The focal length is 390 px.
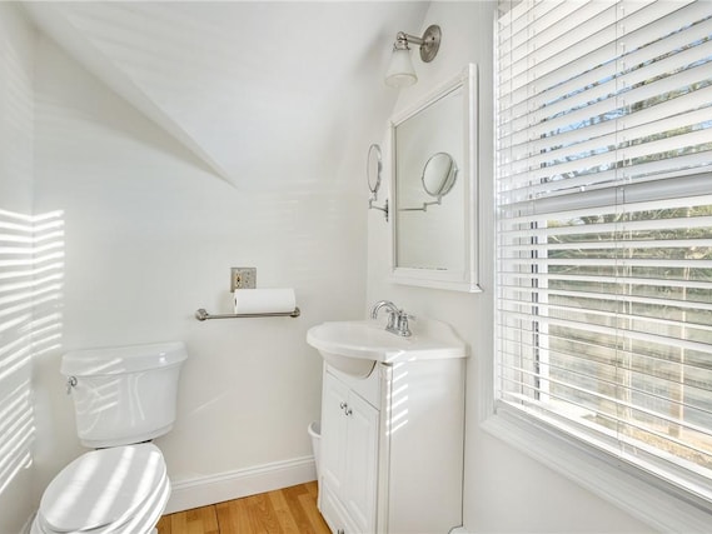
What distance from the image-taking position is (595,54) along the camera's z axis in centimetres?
102

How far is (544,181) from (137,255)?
5.49ft

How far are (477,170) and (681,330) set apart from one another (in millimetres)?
771

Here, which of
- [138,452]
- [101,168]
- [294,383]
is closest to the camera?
[138,452]

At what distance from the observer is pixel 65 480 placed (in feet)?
3.96

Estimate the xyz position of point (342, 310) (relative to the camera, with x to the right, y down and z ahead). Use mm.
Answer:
(-79, 245, 2159)

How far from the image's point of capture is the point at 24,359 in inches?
59.5

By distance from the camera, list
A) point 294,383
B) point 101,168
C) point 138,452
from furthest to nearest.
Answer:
point 294,383, point 101,168, point 138,452

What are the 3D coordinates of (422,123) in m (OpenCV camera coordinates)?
(0.29, -0.63, 1.69)

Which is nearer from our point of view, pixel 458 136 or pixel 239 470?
pixel 458 136

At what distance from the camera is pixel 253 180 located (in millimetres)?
1916

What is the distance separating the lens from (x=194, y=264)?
183 centimetres

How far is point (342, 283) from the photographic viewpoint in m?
2.16

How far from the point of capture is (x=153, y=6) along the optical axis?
52.9 inches

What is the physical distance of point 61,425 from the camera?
1626mm

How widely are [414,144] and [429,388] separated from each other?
1048 millimetres

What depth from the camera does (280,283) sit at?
6.59 ft

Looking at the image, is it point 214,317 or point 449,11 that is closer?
point 449,11

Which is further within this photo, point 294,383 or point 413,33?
point 294,383

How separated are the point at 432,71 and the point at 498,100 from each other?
0.44 metres

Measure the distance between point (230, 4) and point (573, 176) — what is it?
1.30m

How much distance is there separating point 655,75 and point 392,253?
117 cm

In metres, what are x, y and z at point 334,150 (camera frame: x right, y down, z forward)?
(-0.11, -0.60, 2.00)
